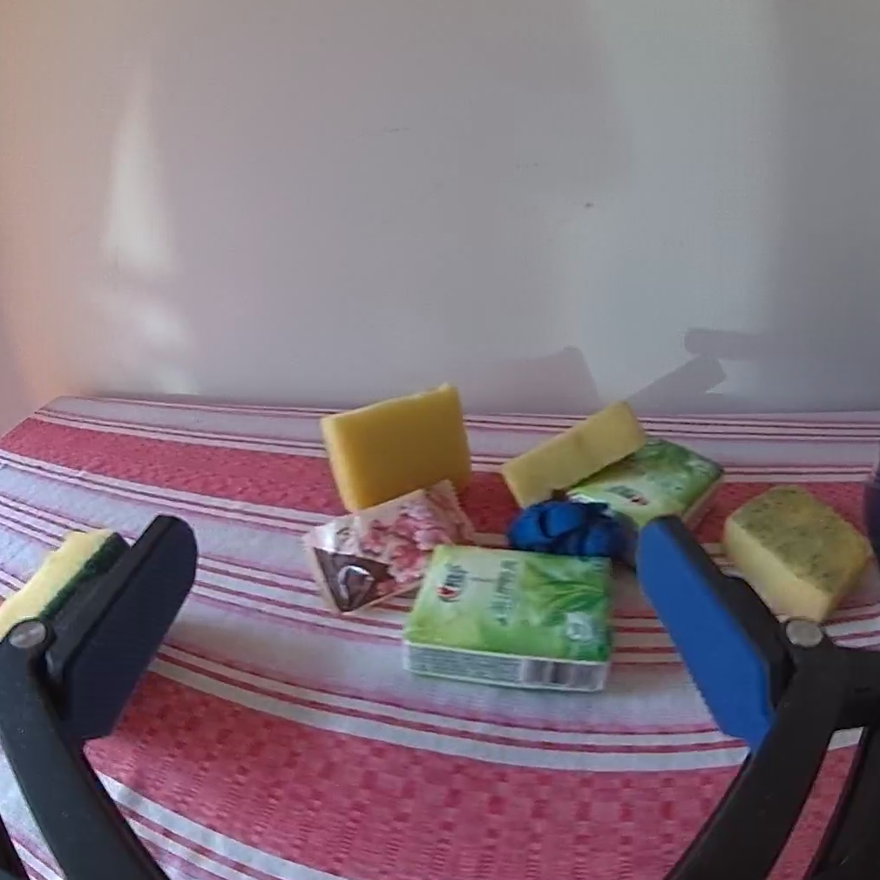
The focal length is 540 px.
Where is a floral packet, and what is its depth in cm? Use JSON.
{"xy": [369, 557], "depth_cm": 21.6}
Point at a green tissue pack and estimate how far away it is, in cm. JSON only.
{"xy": [524, 619], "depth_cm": 16.6}
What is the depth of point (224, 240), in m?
0.365
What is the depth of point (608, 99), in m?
0.278
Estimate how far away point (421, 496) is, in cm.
24.1
